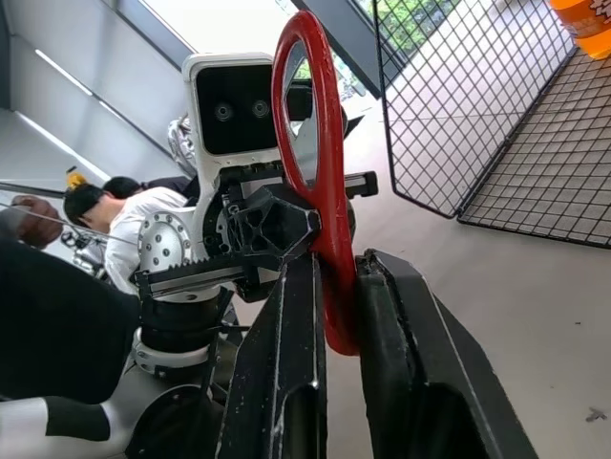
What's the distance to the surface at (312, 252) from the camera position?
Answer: 83 millimetres.
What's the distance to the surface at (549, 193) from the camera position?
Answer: 284 millimetres.
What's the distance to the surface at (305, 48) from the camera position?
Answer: 91 millimetres.
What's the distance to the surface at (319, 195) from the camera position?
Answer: 91 millimetres.
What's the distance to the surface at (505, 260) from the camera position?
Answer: 276 millimetres.
